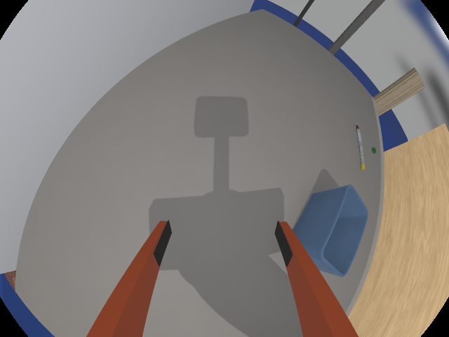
Determine the displacement, expressed in the gripper frame, that brings the fingertips to the bin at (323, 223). In centimeters, please. Answer in a sentence.
Answer: The move that takes the tool tip to the bin, in its own frame, is 11 centimetres to the right, 2 centimetres down and 2 centimetres forward.
Right or left: which way to slide the gripper toward the pencil? Answer in a sentence.
Answer: To center on the pencil, the arm must translate right.
Operator check: point (194, 210) left or right of TCP? Answer in a sentence.
Answer: With the gripper as reference, point (194, 210) sits to the left.
Tell me whether the jaws would still fall short of the pencil once pushed 35 centimetres along their axis.
Answer: no
I want to touch point (106, 145). How should I move, in my own frame in centimeters? Answer in a sentence.
Answer: I can touch point (106, 145) with my fingertips by moving 14 centimetres to the left, 6 centimetres up and 6 centimetres forward.
